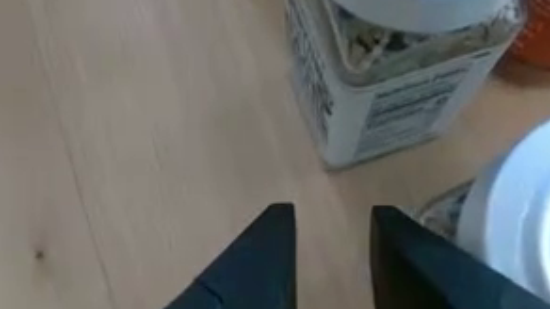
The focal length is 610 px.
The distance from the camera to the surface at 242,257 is 83 millimetres.
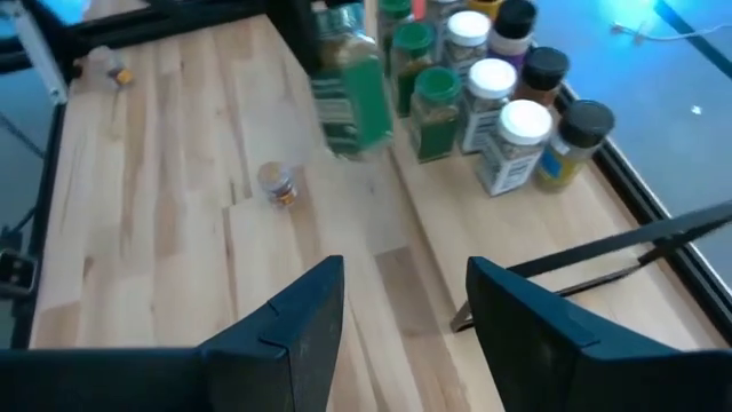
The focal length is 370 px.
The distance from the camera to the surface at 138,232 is 480 millimetres.
